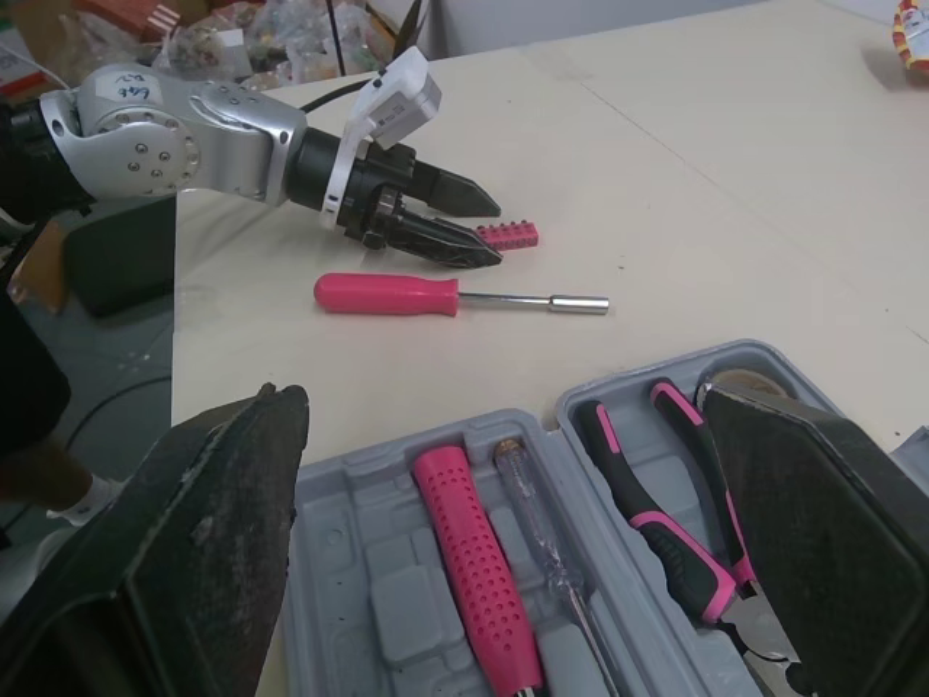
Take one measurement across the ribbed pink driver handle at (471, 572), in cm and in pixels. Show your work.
Physical size ~ 2.1 cm
Edges: (451, 580), (504, 560)
Apparent size = sqrt((504 - 451)**2 + (580 - 560)**2) = 57 px
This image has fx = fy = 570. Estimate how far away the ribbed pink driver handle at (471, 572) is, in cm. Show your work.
Distance = focal length * physical size / apparent size = 570 * 2.1 / 57 = 21.0 cm
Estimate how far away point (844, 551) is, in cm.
6.5
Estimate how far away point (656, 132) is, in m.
0.501
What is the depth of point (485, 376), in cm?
30.7
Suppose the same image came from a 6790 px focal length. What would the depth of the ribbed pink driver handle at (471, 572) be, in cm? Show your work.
Distance = focal length * physical size / apparent size = 6790 * 2.1 / 57 = 250.2 cm
